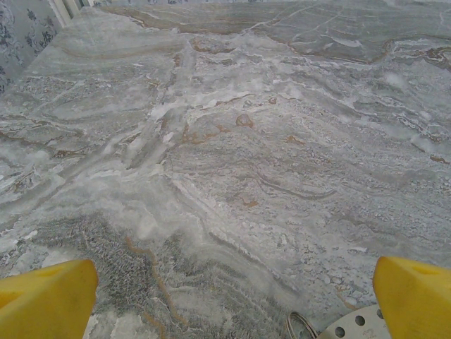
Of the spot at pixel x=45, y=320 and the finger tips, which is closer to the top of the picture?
the finger tips

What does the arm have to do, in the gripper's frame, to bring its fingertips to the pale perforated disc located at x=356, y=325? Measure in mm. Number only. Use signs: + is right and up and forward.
[+60, -52, +18]

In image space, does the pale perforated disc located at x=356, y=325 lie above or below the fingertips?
below

